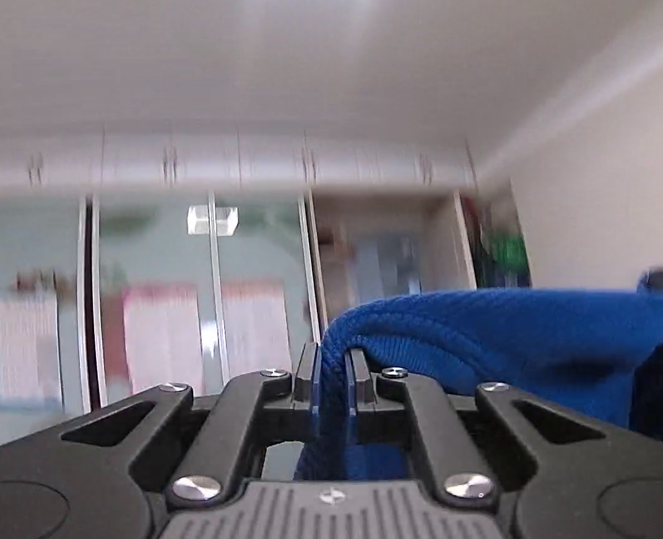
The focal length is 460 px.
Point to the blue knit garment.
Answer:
[525, 341]

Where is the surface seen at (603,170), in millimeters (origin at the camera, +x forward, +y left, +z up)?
(2144, -1473, 517)

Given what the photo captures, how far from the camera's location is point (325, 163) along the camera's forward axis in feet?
9.357

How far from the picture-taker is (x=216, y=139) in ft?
8.731

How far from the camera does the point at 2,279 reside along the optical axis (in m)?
2.091

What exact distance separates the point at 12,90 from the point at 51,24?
57.4cm

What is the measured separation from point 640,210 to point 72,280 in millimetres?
2999

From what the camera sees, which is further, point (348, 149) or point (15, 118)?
point (348, 149)

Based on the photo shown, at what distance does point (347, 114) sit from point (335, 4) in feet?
2.984

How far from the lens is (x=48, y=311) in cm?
215.3

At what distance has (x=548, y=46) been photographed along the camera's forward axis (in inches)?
83.65

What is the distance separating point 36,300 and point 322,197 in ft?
6.056

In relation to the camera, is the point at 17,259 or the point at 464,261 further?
the point at 464,261

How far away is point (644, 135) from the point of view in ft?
6.039

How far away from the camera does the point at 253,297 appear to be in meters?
2.577

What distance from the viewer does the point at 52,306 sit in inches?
85.24

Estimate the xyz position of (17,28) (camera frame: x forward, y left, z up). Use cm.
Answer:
(157.8, 149.1, 111.0)

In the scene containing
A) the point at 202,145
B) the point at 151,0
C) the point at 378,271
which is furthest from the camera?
the point at 378,271
